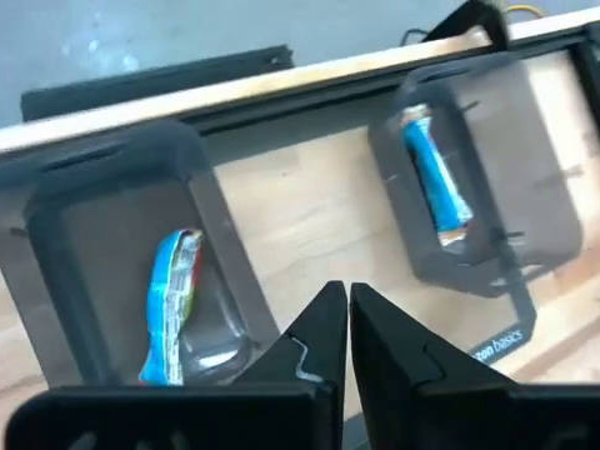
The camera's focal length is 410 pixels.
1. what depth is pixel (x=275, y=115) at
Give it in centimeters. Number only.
36.3
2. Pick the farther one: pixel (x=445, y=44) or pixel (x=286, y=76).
pixel (x=445, y=44)
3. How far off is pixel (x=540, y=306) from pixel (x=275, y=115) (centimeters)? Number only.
34.8
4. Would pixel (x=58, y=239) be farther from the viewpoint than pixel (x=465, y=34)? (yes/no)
No.
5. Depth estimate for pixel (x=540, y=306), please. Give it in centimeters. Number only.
43.2
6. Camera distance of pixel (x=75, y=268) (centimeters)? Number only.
30.3
